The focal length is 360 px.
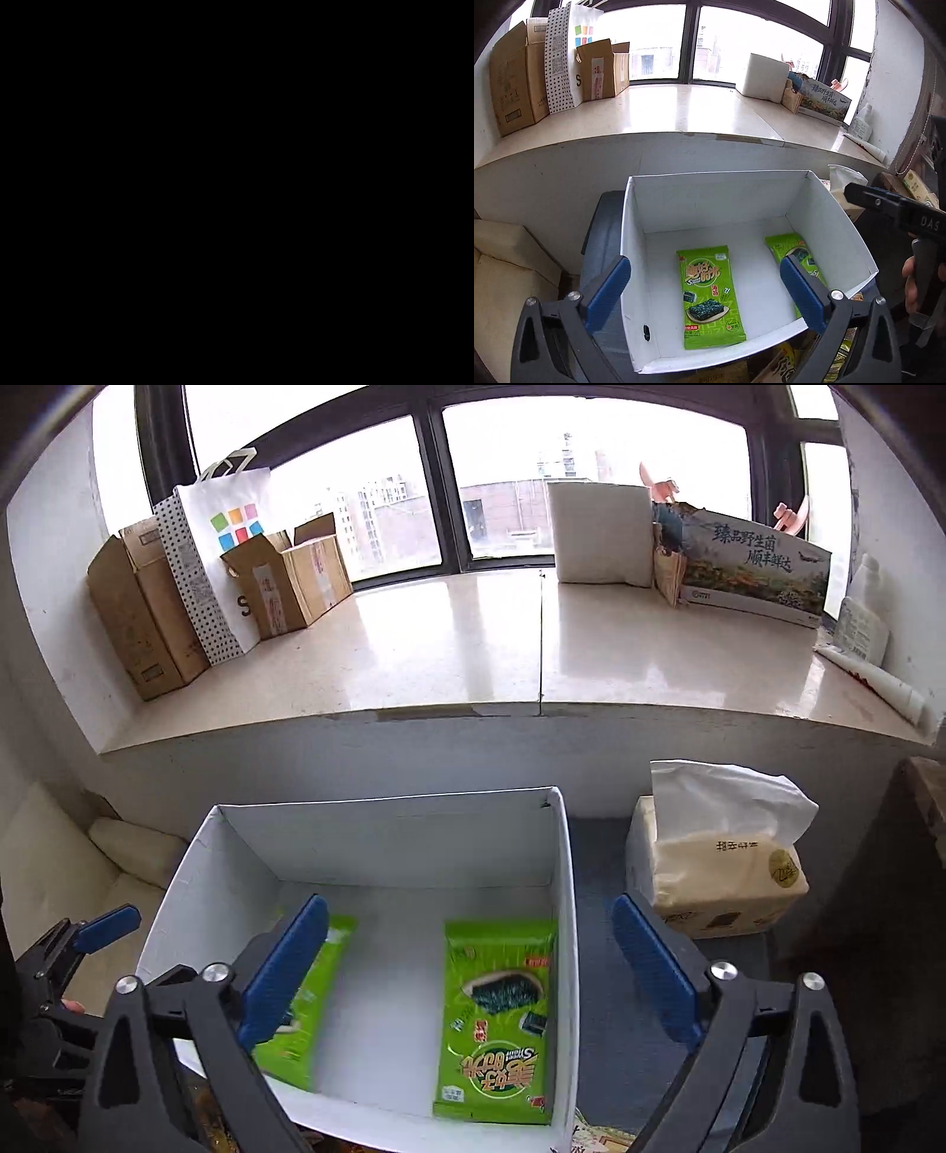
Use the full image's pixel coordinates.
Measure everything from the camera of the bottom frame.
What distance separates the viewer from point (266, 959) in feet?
0.241

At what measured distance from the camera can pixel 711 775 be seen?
188mm

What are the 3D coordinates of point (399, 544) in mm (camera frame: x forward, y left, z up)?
(670, 152, 562)

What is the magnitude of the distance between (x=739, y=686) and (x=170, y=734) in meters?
0.694

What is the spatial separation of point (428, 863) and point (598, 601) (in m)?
0.414

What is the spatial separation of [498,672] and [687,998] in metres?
0.298

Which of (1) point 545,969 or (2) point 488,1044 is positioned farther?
(1) point 545,969

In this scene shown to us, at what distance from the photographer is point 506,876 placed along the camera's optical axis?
0.899 feet

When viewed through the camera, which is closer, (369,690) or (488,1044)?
(488,1044)

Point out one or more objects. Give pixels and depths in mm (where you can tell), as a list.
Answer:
- tissue pack (715, 863): 198 mm
- window ledge (473, 644)

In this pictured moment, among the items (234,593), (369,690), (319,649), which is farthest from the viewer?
(234,593)

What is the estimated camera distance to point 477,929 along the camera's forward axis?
271 mm

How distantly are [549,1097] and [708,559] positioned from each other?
0.635 m

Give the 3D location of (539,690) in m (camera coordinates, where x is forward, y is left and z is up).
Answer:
(0.283, -0.060, 0.084)

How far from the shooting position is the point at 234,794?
44.4 cm

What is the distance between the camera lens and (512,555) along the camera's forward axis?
65.7cm

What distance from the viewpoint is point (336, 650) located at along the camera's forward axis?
44.1 centimetres

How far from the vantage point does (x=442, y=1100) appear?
17.8 cm
